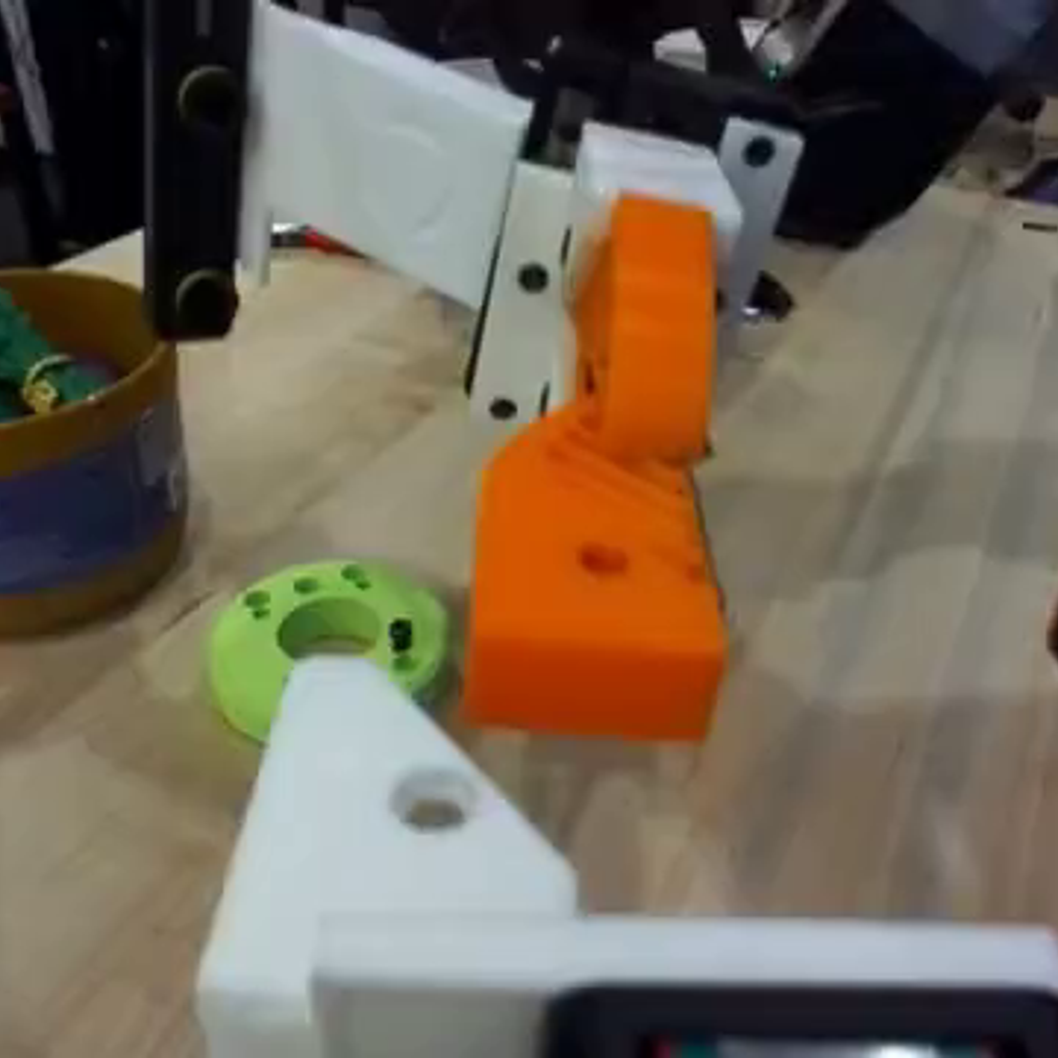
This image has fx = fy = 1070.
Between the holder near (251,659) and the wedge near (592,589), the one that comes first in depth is the wedge.
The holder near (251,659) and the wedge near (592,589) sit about 10 inches from each other.
